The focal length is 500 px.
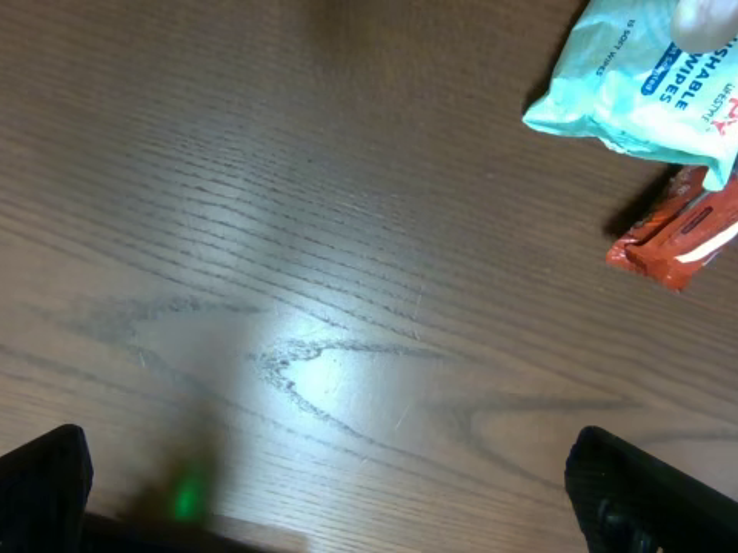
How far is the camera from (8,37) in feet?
0.65

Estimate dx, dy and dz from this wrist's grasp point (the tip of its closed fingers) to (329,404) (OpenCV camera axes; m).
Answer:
(-0.014, 0.041, 0.196)

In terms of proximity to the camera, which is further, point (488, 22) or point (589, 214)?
point (589, 214)

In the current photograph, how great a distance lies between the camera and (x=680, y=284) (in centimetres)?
25.0

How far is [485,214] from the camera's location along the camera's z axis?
0.24 metres

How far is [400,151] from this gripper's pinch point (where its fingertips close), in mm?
164

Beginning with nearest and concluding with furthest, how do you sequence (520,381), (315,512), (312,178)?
(312,178) < (520,381) < (315,512)

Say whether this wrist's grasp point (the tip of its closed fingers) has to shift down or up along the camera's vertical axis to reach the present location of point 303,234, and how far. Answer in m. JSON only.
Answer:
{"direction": "up", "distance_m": 0.055}

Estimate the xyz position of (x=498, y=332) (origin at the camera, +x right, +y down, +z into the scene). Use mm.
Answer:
(69, 30, 274)

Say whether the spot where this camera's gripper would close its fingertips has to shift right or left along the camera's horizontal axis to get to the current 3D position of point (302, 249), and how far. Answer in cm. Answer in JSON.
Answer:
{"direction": "left", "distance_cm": 2.5}

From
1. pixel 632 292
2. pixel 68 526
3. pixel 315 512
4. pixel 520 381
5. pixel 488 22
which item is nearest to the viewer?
pixel 68 526

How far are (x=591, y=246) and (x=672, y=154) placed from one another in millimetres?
56

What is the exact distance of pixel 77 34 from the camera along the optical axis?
200mm

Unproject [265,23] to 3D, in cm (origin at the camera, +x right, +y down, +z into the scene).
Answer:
(-4.3, -10.5, 20.3)

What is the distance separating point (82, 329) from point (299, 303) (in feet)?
0.40

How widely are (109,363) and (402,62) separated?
0.727 ft

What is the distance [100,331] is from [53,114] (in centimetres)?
11.5

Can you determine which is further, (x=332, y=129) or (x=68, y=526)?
(x=332, y=129)

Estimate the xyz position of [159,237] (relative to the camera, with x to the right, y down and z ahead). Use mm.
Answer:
(-105, -20, 241)

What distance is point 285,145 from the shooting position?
22.5 centimetres

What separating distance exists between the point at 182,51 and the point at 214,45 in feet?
0.05

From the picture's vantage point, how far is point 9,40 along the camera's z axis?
0.20 metres

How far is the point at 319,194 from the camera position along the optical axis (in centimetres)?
23.6

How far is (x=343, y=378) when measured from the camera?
283 mm

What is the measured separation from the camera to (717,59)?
0.611 ft

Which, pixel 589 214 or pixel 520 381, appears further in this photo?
pixel 520 381

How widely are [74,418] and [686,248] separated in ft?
1.12
